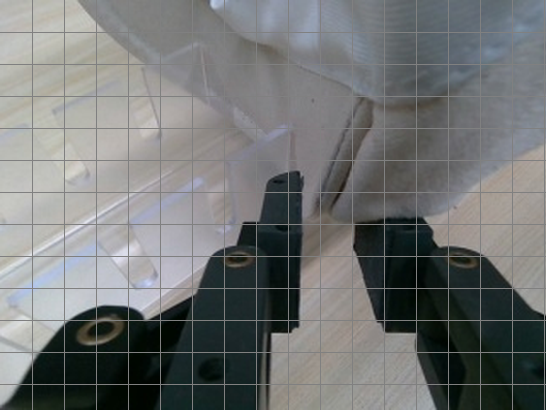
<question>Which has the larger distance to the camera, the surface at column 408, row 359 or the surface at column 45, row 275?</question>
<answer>The surface at column 408, row 359</answer>
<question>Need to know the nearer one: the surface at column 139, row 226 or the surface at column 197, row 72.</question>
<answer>The surface at column 139, row 226</answer>
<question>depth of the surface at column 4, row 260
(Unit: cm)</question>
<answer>About 18.5 centimeters</answer>
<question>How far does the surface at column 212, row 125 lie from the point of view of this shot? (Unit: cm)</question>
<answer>About 21.1 centimeters</answer>
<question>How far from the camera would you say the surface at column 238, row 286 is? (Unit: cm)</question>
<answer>About 6.9 centimeters</answer>
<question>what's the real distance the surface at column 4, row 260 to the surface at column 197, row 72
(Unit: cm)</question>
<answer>About 12.8 centimeters</answer>
